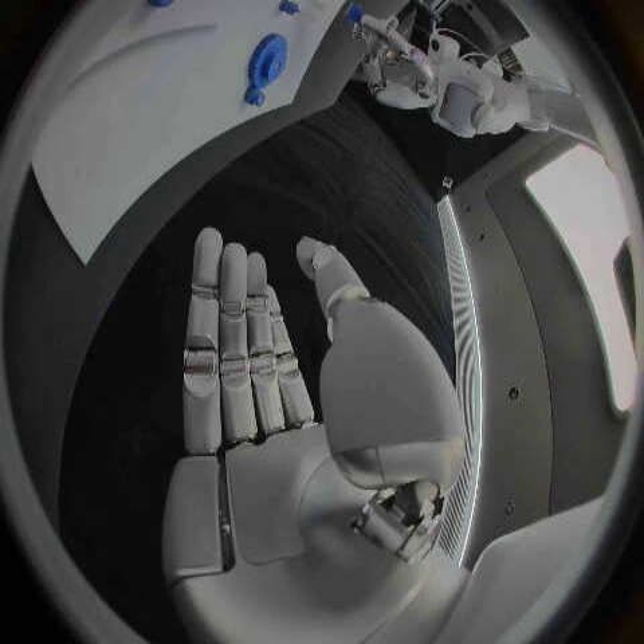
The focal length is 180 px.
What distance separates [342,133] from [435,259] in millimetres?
1277

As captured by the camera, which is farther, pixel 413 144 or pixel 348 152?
pixel 413 144

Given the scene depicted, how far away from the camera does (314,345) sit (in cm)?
62.3

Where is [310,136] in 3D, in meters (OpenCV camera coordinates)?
(-0.044, -1.019, 0.993)

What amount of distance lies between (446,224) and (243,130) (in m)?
2.82

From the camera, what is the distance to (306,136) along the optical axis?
972 mm

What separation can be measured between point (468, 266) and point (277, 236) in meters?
2.16

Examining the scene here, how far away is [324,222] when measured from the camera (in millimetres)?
811

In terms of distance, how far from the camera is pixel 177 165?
5.22 inches

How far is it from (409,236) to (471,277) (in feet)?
3.35

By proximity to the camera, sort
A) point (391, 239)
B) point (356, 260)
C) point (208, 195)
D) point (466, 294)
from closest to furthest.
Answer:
point (208, 195) → point (356, 260) → point (391, 239) → point (466, 294)

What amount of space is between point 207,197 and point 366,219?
866mm

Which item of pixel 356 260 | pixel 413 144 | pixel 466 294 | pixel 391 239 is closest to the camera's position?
pixel 356 260

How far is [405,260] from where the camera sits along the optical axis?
1135 millimetres

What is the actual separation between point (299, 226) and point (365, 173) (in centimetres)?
89.1

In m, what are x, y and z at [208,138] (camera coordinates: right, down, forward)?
(-0.129, -0.174, 0.149)

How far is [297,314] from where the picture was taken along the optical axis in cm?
61.9

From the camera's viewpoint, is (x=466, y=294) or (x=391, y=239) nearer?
(x=391, y=239)

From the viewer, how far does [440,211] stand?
2230 mm

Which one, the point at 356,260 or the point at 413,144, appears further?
the point at 413,144

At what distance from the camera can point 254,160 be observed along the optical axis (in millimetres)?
699

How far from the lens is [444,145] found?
174.3 centimetres

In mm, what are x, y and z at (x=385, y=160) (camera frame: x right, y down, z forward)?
(738, -1382, 1562)
